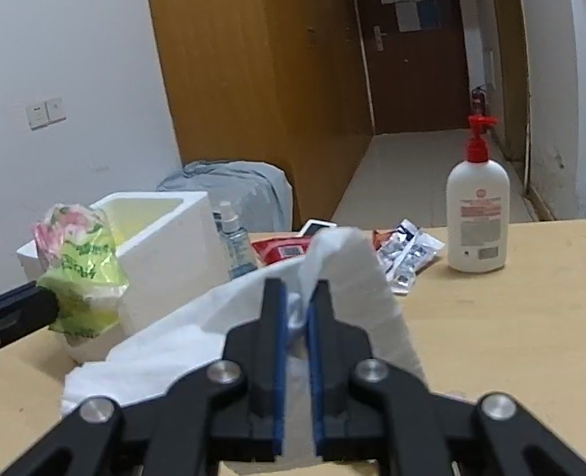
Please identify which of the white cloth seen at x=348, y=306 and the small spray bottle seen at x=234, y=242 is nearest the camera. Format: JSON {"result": "white cloth"}
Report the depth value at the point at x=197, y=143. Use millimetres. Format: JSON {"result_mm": 1960}
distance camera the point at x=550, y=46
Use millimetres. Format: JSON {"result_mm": 1451}
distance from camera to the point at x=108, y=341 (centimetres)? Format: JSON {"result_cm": 38}
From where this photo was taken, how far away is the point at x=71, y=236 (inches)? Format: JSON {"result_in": 7}
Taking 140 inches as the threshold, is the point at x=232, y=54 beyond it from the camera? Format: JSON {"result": false}
